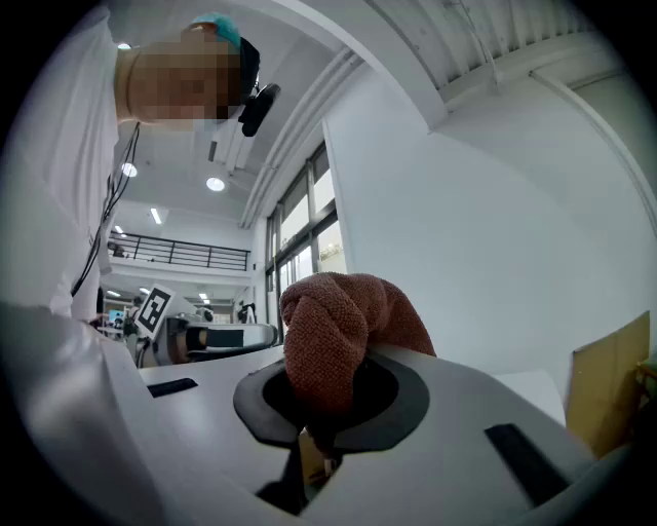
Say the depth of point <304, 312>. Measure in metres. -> 0.07 meters
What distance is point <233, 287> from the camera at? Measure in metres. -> 4.61 meters
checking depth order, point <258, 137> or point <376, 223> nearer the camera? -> point <376, 223>
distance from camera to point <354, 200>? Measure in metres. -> 1.45 meters
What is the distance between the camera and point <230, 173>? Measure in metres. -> 3.63 meters
